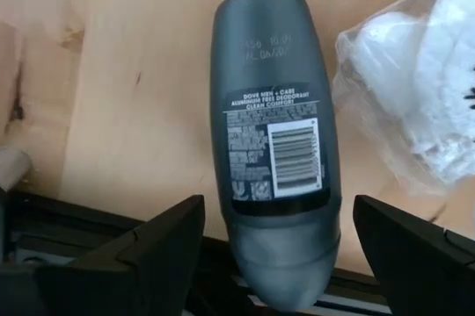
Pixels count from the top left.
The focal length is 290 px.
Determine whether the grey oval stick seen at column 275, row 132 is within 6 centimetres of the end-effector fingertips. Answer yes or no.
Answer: yes
